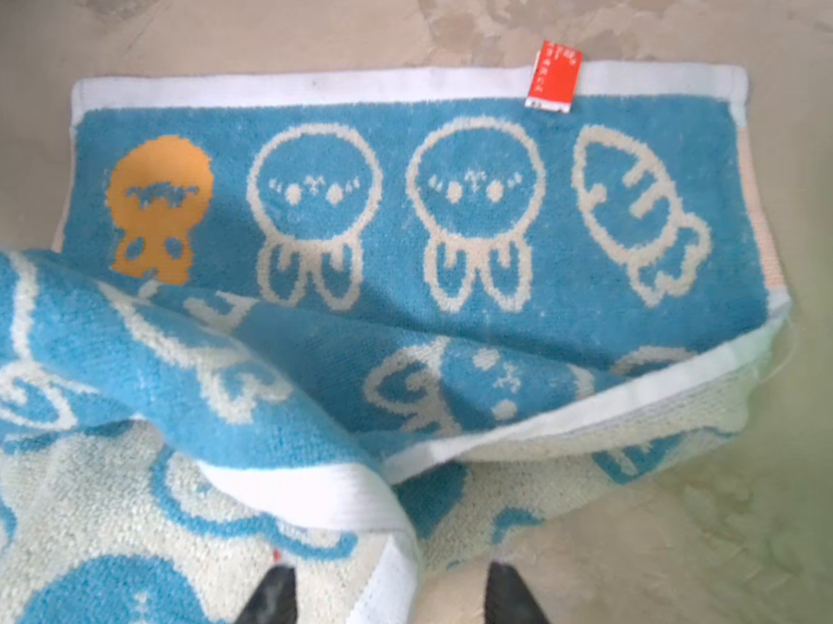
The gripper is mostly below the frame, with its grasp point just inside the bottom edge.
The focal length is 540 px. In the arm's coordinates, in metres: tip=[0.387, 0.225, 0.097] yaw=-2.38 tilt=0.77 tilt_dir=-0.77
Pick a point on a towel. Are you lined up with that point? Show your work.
Towel: at (392, 308)
Spot straight below the gripper: (393, 568)
Gap right in the picture ≈ 0.000 m
Gap up in the picture ≈ 0.074 m
Picture right, in the arm's axes = (cos(yaw), sin(yaw)) = (cos(-2.38), sin(-2.38)) = (-0.724, -0.690)
Picture up, in the arm's axes = (-sin(yaw), cos(yaw)) = (0.690, -0.724)
Move = gap right · picture right + gap up · picture up = 0.000 · (-0.724, -0.690) + 0.074 · (0.690, -0.724) = (0.051, -0.054) m
Goal = tip + move = (0.387, 0.225) + (0.051, -0.054) = (0.438, 0.171) m
Distance to move = √(0.051² + (-0.054)²) = 0.074 m
Lined up (within 0.02 m)? 0.074 ≥ 0.02, so no
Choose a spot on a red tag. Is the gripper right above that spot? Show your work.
Red tag: at (556, 73)
Spot straight below the gripper: (393, 568)
Gap right in the picture ≈ 0.061 m
Gap up in the picture ≈ 0.153 m
Picture right, in the arm's axes = (cos(yaw), sin(yaw)) = (cos(-2.38), sin(-2.38)) = (-0.724, -0.690)
Picture up, in the arm's axes = (-sin(yaw), cos(yaw)) = (0.690, -0.724)
Move = gap right · picture right + gap up · picture up = 0.061 · (-0.724, -0.690) + 0.153 · (0.690, -0.724) = (0.061, -0.153) m
Goal = tip + move = (0.387, 0.225) + (0.061, -0.153) = (0.448, 0.072) m
Distance to move = √(0.061² + (-0.153)²) = 0.165 m
Lined up (within 0.02 m)? 0.165 ≥ 0.02, so no
